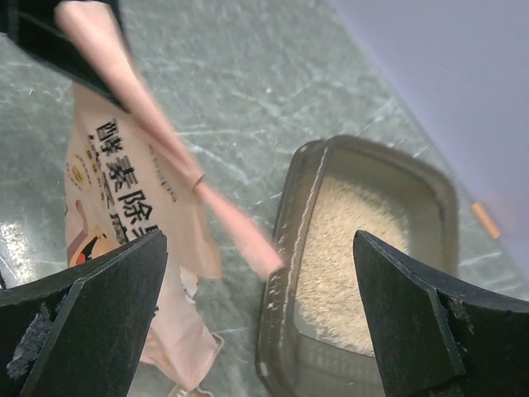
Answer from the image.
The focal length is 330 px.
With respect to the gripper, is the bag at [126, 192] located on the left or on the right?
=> left
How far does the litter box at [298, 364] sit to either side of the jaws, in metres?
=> 0.034 m to the right
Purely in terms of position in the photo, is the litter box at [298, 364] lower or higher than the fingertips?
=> lower
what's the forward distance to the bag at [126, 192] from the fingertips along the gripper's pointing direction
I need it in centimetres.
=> 6.6 cm
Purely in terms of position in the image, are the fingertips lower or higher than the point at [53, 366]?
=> higher
